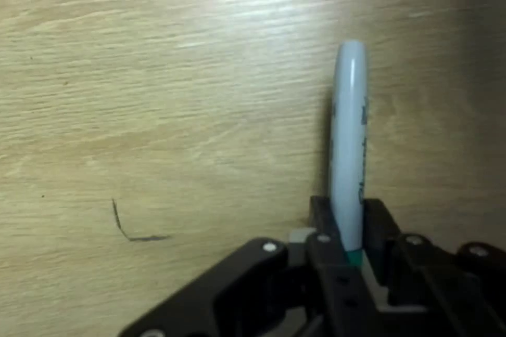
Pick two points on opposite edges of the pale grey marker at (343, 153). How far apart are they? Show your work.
Real span ~ 1.5 cm
Edge pixels: (330, 153), (365, 154)
Apparent span = sqrt((365 - 330)**2 + (154 - 153)**2) = 35 px
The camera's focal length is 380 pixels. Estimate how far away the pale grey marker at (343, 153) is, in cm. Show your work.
Depth = focal length * real span / apparent span = 380 * 1.5 / 35 = 16.3 cm
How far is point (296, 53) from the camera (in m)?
0.206
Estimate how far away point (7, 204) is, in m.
0.228
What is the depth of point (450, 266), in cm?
10.6
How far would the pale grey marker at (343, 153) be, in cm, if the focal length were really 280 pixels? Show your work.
Depth = focal length * real span / apparent span = 280 * 1.5 / 35 = 12.0 cm
